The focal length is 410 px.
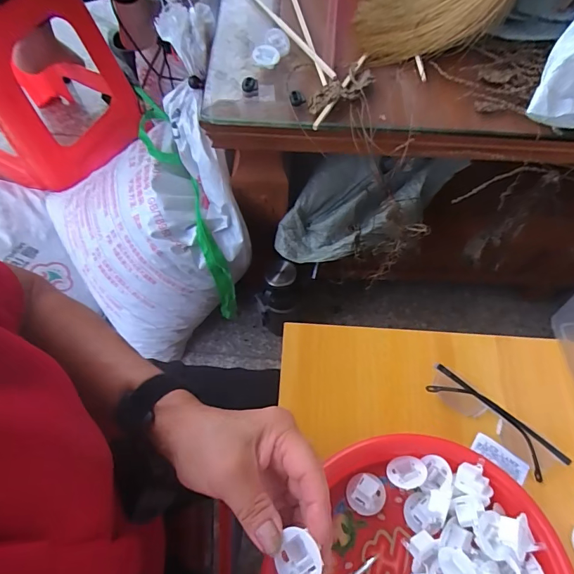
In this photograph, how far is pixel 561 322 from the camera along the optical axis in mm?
411

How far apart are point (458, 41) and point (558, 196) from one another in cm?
24.0

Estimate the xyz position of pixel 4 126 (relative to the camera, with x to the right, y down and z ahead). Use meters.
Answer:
(-0.572, -0.323, 0.864)

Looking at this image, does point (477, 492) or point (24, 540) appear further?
point (477, 492)

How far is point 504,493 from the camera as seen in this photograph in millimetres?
324

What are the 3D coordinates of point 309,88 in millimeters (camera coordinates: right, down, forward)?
(28, -247, 519)

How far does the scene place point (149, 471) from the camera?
0.966ft

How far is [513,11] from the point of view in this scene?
541 millimetres

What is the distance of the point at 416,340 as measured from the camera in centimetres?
40.5

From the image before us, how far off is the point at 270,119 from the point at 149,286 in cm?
37.8

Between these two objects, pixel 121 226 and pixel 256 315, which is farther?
pixel 256 315

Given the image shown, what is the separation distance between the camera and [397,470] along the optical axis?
0.342m

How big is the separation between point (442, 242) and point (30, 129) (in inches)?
33.90

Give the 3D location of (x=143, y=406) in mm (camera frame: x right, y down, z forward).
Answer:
(-106, 89, 302)

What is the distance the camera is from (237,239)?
67.9cm

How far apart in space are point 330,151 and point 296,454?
41.9cm

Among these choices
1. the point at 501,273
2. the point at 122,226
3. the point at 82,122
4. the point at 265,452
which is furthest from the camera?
the point at 82,122

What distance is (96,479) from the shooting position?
23.2 centimetres

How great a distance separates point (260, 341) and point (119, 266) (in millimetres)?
349

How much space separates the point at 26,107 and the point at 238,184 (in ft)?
1.738

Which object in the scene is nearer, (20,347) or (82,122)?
(20,347)

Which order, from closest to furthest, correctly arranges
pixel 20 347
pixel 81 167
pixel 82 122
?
pixel 20 347, pixel 81 167, pixel 82 122

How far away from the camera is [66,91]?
1234 mm
